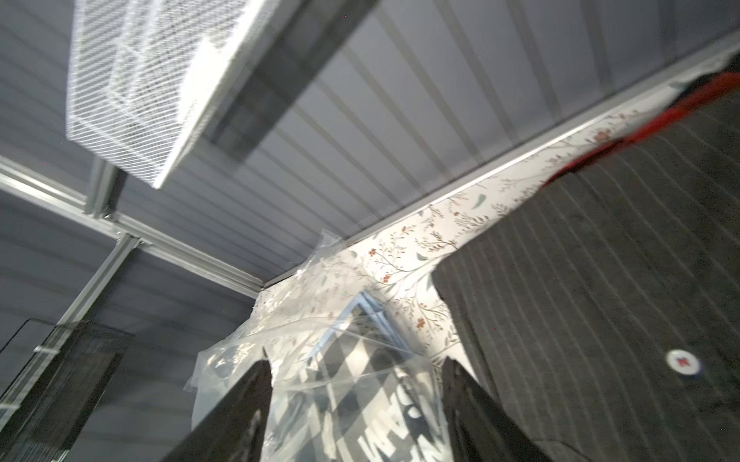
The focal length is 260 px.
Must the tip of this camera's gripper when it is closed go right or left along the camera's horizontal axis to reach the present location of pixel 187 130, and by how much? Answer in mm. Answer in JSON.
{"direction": "left", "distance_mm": 193}

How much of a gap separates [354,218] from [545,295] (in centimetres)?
41.8

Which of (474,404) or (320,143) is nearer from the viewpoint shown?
(474,404)

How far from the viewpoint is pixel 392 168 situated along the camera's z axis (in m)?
0.468

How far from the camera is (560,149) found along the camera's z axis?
339 millimetres

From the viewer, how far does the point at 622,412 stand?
0.145 metres

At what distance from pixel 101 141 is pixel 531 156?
0.562 meters

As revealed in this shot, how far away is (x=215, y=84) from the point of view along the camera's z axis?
0.822 ft

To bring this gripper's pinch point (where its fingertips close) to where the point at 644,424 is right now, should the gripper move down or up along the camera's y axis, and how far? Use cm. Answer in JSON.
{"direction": "down", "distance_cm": 4.7}

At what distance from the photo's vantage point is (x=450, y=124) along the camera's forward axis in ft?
1.295

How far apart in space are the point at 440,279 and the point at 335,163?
0.280m

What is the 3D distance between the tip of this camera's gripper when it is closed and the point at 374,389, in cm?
25.5

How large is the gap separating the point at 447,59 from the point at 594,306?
300mm

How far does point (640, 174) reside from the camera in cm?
17.5

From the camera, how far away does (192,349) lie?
697 mm

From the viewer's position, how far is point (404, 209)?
51.6 centimetres

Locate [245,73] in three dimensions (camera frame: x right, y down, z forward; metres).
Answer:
(-0.163, -0.206, 0.373)

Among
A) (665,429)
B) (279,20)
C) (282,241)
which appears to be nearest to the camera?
(665,429)

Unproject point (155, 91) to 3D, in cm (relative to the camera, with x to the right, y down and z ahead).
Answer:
(-23.6, -14.6, 29.9)

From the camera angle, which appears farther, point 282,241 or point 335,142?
point 282,241

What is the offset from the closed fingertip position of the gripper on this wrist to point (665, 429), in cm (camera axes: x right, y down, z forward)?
(15.6, 4.6, 3.7)

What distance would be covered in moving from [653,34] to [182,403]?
41.23 inches

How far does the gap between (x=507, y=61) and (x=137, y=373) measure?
0.920m

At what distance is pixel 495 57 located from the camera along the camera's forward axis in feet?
1.065

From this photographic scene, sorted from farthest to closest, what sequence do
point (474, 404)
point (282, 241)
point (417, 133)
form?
point (282, 241) → point (417, 133) → point (474, 404)

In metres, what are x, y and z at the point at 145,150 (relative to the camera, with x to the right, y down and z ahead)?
(-0.266, -0.089, 0.324)

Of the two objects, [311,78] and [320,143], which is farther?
[320,143]
